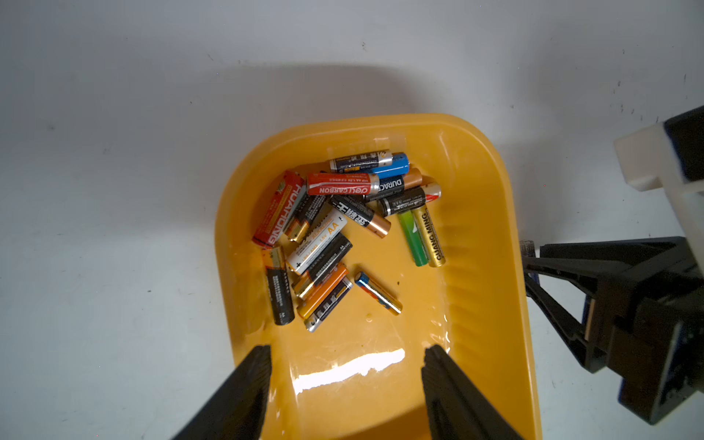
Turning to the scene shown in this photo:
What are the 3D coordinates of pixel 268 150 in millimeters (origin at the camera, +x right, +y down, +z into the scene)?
(-36, -27, 110)

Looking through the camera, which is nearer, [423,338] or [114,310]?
[114,310]

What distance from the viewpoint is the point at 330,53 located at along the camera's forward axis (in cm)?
18.3

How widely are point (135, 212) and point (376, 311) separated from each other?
174mm

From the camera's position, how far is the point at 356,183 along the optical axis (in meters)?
0.16

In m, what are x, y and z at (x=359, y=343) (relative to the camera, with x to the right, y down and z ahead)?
(0.008, 0.092, 0.189)

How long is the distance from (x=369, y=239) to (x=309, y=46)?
14.0 cm

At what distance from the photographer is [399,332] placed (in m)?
0.20

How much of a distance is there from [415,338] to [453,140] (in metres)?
0.14

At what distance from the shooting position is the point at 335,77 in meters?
0.18

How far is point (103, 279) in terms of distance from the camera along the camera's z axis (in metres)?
0.15

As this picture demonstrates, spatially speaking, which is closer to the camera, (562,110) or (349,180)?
(349,180)

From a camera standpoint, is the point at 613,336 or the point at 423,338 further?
the point at 423,338

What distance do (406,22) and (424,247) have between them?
0.554 ft

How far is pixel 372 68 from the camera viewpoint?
0.19 meters

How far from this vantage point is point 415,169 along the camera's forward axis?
18.4 cm

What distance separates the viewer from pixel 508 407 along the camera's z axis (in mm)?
165

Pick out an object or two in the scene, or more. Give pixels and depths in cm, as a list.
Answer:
- gold battery [431, 235]: 18.8 cm
- red-and-silver battery [342, 184]: 15.6 cm
- loose batteries [327, 228]: 16.6 cm
- red-and-gold battery [279, 207]: 15.2 cm
- yellow plastic tray [480, 266]: 17.7 cm
- black-and-copper battery [396, 184]: 17.8 cm
